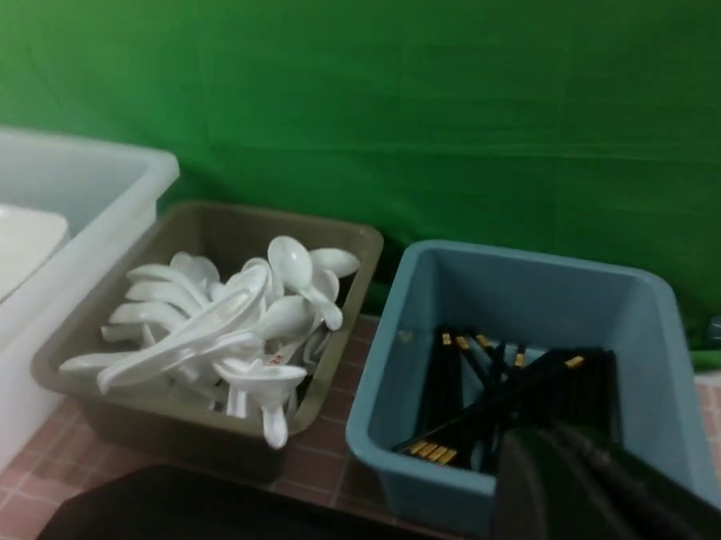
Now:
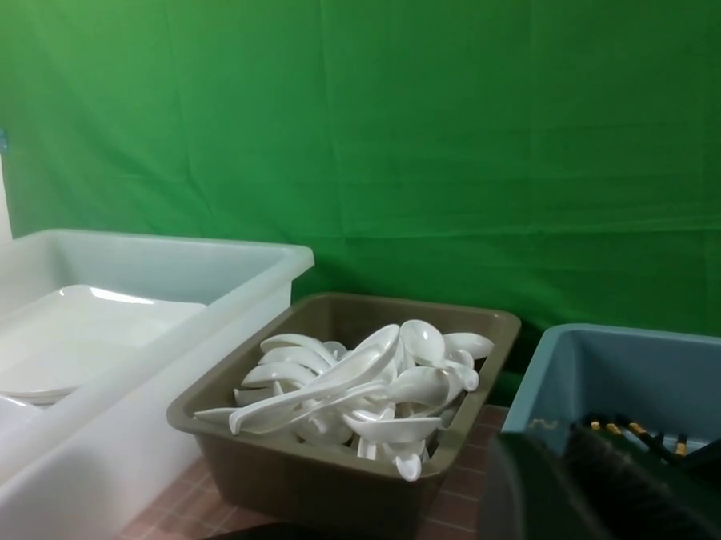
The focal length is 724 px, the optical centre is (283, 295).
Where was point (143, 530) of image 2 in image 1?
[17, 478]
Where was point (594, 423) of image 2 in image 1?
[445, 335]
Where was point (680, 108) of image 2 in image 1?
[548, 39]
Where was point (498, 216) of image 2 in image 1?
[366, 133]
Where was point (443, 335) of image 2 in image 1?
[311, 253]
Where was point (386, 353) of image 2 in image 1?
[255, 297]
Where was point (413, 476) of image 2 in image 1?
[280, 443]
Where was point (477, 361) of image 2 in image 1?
[343, 280]
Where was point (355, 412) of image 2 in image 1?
[225, 360]
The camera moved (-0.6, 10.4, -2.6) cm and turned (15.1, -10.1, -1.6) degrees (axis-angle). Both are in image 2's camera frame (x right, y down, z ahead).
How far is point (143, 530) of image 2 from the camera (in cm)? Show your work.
Same point in image 1: (17, 478)
Lens distortion: small
Corrected for the turn = (17, 478) rotated by (-15.1, 10.1, 1.6) degrees = (127, 679)
Parallax in y = 679 - 530 = 149 px
Pixels from centre = 679 - 295 = 384 px
Depth = (focal length · move down - pixels from centre · move ahead) / parallax = (724 · 10.4 - 384 · (-2.6)) / 149 = (7529.6 - (-998.4)) / 149 = 8528 / 149 = 57.2 cm
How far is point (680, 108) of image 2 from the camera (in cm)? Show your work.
Same point in image 1: (548, 39)
Lens distortion: small
Corrected for the turn = (548, 39) rotated by (-15.1, 10.1, 1.6) degrees = (689, 237)
Parallax in y = 237 - 108 = 129 px
Pixels from centre = 237 - 295 = -58 px
Depth = (focal length · move down - pixels from centre · move ahead) / parallax = (724 · 10.4 - (-58) · (-2.6)) / 129 = (7529.6 - 150.8) / 129 = 7378.8 / 129 = 57.2 cm
